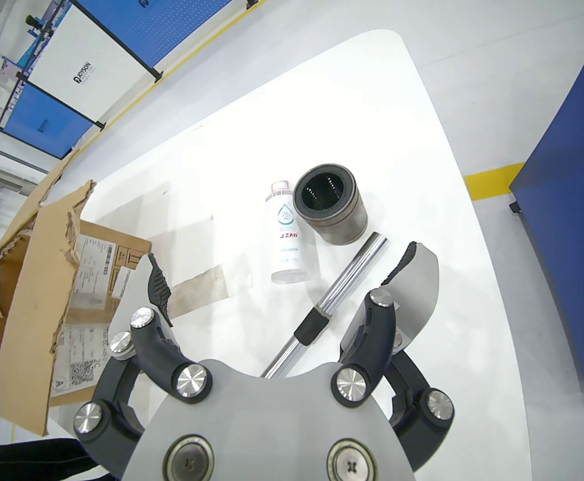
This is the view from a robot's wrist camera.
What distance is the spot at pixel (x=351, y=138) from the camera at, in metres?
0.260
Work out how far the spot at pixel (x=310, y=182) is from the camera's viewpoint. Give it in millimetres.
186
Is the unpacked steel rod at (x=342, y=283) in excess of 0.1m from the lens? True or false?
true
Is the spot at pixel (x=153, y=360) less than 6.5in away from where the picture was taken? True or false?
true
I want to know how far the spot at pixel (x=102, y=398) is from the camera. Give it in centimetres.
6.8
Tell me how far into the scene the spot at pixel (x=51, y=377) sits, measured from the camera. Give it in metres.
0.166
